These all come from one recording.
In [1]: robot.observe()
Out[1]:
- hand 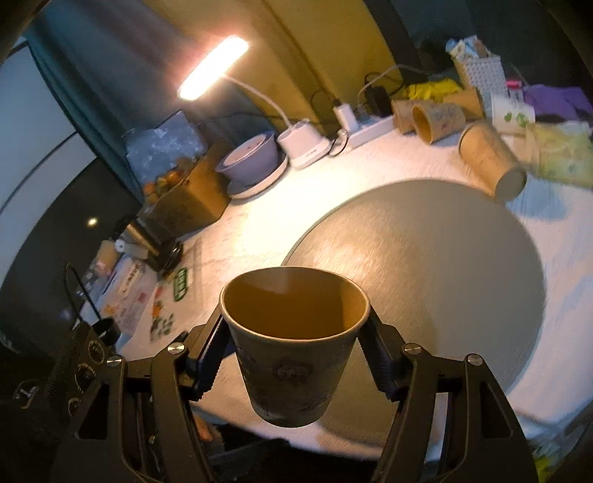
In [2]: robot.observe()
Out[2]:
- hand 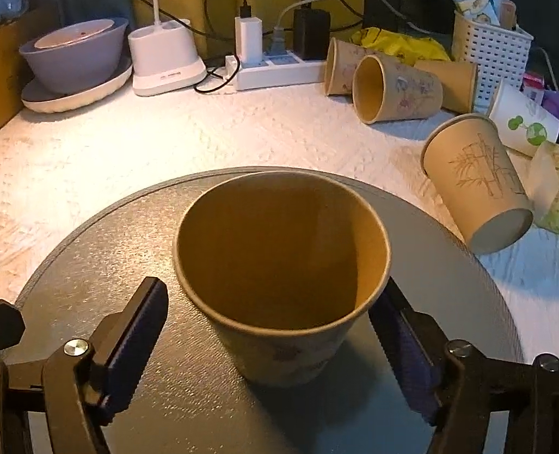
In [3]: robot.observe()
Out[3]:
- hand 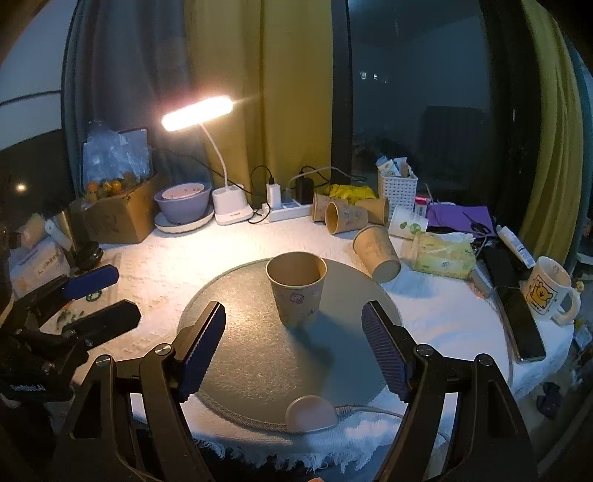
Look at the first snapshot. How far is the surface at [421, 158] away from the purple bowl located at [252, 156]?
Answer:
Roughly 333mm.
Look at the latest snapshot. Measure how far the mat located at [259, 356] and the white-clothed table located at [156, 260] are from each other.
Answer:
Roughly 330mm.
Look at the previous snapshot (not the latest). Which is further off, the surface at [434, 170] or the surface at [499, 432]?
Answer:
The surface at [434, 170].
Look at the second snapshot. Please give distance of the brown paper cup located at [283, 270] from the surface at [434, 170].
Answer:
Roughly 142mm.
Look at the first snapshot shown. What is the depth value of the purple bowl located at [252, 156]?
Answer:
Roughly 457mm.
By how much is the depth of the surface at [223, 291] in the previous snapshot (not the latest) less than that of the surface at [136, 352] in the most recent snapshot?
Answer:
89mm.
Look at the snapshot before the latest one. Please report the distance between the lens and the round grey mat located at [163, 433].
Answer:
Roughly 130mm.
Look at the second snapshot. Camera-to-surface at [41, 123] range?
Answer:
Roughly 335mm.
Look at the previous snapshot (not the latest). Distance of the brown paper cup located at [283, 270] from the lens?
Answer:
Roughly 159mm.
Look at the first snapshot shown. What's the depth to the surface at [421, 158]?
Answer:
Roughly 307mm.
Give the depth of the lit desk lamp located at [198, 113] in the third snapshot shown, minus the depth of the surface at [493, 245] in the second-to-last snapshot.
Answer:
183mm.
